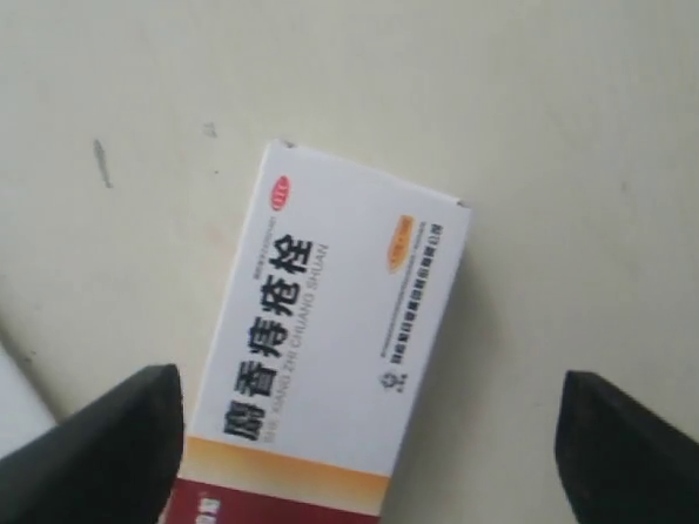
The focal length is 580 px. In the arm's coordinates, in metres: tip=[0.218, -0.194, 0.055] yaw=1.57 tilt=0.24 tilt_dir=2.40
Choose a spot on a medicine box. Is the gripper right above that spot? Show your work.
Medicine box: at (334, 376)
Where the gripper would land: (355, 348)
Gap right in the image ≈ -0.006 m
Gap up in the image ≈ -0.008 m
Image right, in the arm's axes = (cos(yaw), sin(yaw)) = (cos(1.57), sin(1.57)) = (0.001, 1.000)
Image up, in the arm's axes = (-sin(yaw), cos(yaw)) = (-1.000, 0.001)
Move = gap right × image right + gap up × image up = -0.006 × (0.001, 1.000) + (-0.008) × (-1.000, 0.001) = (0.008, -0.006) m
Target = tip + move = (0.218, -0.194) + (0.008, -0.006) = (0.226, -0.200) m
Distance to move = √(0.008² + (-0.006)²) = 0.010 m
Lined up (within 0.02 m)? 0.010 < 0.02, so yes
